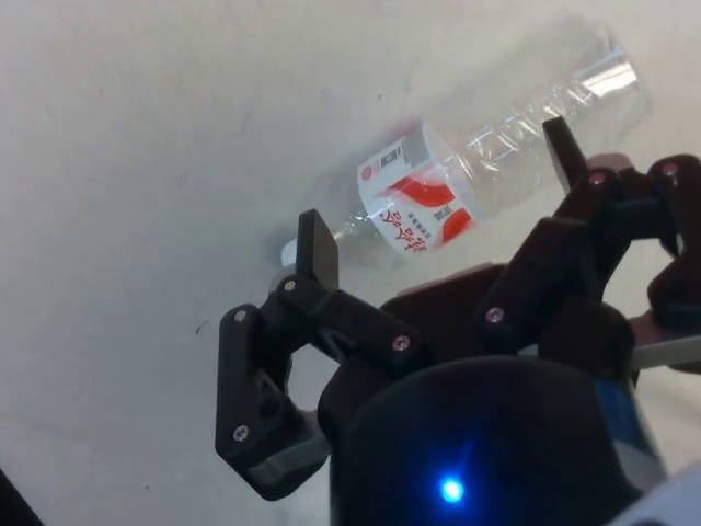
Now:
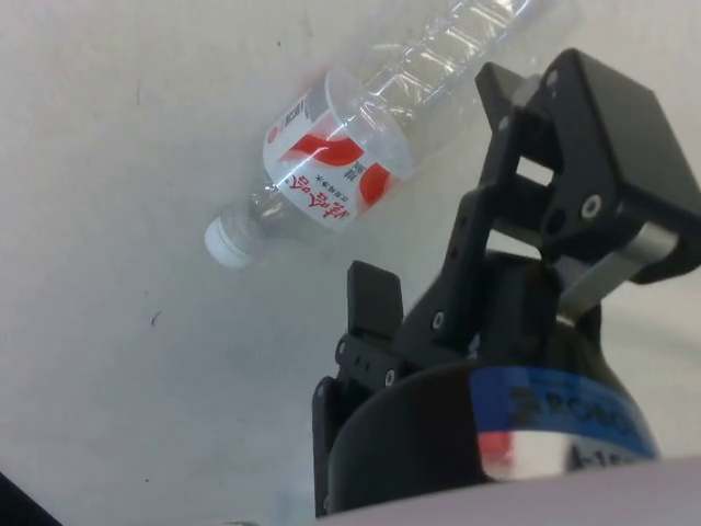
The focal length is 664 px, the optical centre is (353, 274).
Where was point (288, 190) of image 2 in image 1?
[381, 222]
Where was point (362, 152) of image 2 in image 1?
[453, 198]
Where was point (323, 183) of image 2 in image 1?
[413, 220]
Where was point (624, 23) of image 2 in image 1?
[668, 116]
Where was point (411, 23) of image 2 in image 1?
[495, 94]
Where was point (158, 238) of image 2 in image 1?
[227, 253]
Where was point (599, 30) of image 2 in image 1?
[647, 119]
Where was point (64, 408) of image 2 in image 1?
[88, 407]
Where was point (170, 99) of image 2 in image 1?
[272, 131]
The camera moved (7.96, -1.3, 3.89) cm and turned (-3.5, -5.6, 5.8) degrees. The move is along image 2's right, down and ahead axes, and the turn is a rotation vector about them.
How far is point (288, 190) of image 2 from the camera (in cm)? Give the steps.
In image 1: (381, 222)
Lens distortion: small
With the camera's turn undone = (381, 222) rotated by (3.5, 5.6, -5.8) degrees = (439, 174)
Parallax in x = 439 − 288 = 151 px
Pixels from centre = 439 − 353 = 86 px
Depth = (focal length × move right − pixels from centre × move ahead) / parallax = (664 × 7.96 − 86 × 3.89) / 151 = (5285.44 − 334.54) / 151 = 4950.9 / 151 = 32.8 cm
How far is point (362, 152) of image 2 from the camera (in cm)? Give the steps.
In image 1: (453, 198)
Lens distortion: small
With the camera's turn undone = (453, 198) rotated by (3.5, 5.6, -5.8) degrees = (511, 141)
Parallax in x = 511 − 362 = 149 px
Pixels from centre = 511 − 353 = 158 px
Depth = (focal length × move right − pixels from centre × move ahead) / parallax = (664 × 7.96 − 158 × 3.89) / 149 = (5285.44 − 614.62) / 149 = 4670.82 / 149 = 31.3 cm
